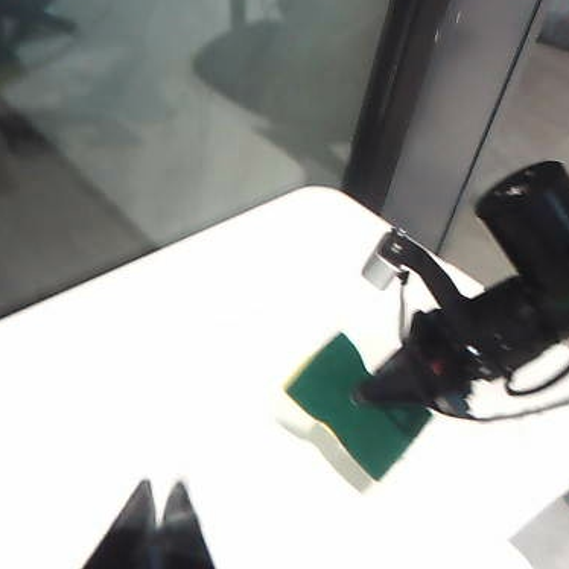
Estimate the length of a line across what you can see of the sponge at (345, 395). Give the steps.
Real size ~ 10.7 cm
Edges: (307, 360), (405, 449)
Size in pixels = sqrt((405 - 307)**2 + (449 - 360)**2) = 132 px
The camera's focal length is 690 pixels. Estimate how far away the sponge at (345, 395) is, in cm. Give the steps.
Distance = focal length * real size / size in pixels = 690 * 10.7 / 132 = 55.9 cm
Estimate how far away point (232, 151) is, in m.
0.811
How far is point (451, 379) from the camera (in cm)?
49.4
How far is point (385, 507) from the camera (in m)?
0.573
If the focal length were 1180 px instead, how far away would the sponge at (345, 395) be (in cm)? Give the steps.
Distance = focal length * real size / size in pixels = 1180 * 10.7 / 132 = 95.7 cm
